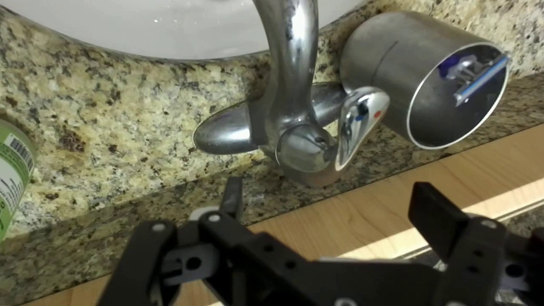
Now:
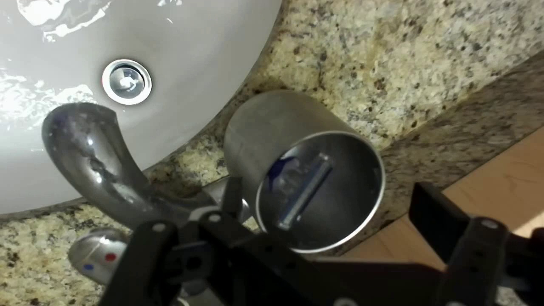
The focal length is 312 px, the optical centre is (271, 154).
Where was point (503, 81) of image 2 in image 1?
[540, 76]
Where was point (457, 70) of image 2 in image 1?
[515, 55]
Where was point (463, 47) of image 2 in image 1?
[528, 36]
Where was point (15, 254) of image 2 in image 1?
[118, 93]
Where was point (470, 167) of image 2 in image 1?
[516, 129]
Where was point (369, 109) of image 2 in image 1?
hidden
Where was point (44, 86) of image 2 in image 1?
out of view
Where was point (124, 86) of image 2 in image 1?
out of view
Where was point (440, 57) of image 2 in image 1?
[510, 38]
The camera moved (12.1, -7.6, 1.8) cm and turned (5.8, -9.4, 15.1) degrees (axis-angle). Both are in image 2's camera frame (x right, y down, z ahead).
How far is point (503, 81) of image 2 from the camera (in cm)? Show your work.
Same point in image 1: (540, 76)
Lens distortion: small
With the camera's turn undone = (540, 76) rotated by (-5.8, 9.4, -15.1) degrees = (600, 16)
Parallax in x = 600 − 503 = 97 px
Pixels from centre = 600 − 271 = 329 px
Depth = (focal length × move right − pixels from centre × move ahead) ÷ parallax = (312 × 12.1 − 329 × 1.8) ÷ 97 = (3775.2 − 592.2) ÷ 97 = 3183 ÷ 97 = 32.8 cm
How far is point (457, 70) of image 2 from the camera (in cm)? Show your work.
Same point in image 1: (515, 55)
Lens distortion: small
With the camera's turn undone = (515, 55) rotated by (-5.8, 9.4, -15.1) degrees = (561, 4)
Parallax in x = 561 − 457 = 104 px
Pixels from centre = 561 − 271 = 290 px
Depth = (focal length × move right − pixels from centre × move ahead) ÷ parallax = (312 × 12.1 − 290 × 1.8) ÷ 104 = (3775.2 − 522) ÷ 104 = 3253.2 ÷ 104 = 31.3 cm
